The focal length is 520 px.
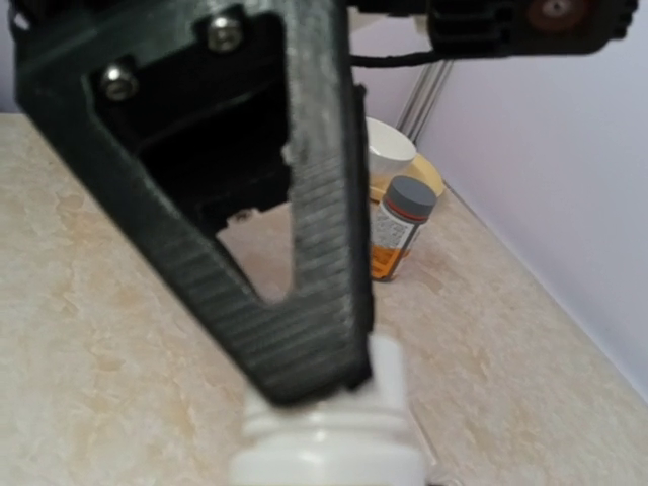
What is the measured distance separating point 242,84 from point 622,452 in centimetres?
55.9

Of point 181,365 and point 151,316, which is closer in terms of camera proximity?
point 181,365

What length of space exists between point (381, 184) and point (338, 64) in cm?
61.8

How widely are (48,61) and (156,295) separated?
1.224 feet

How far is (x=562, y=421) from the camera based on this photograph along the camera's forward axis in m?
0.479

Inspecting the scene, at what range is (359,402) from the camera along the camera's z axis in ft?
0.244

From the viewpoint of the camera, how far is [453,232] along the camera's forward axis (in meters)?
0.710

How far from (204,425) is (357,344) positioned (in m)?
0.317

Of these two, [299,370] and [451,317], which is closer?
[299,370]

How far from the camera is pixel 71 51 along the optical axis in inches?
3.27

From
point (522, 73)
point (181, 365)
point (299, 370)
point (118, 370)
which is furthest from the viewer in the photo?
point (522, 73)

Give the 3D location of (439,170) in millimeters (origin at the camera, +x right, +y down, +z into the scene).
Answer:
(214, -129, 899)

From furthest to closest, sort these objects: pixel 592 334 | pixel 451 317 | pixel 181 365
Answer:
1. pixel 592 334
2. pixel 451 317
3. pixel 181 365

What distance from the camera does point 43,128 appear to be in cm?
8.1

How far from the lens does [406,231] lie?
51.7 centimetres

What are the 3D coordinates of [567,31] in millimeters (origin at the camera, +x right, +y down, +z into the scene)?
(65, -55, 122)

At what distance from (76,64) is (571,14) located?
0.115 meters

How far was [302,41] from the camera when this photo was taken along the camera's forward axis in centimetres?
8.0

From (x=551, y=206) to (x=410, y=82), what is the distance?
0.344 metres

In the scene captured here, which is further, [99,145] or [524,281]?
[524,281]

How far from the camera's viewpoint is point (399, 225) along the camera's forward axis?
0.515 metres

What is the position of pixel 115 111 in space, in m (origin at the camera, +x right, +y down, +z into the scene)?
(-0.037, -0.024, 0.090)

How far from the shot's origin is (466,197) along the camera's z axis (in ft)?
2.773
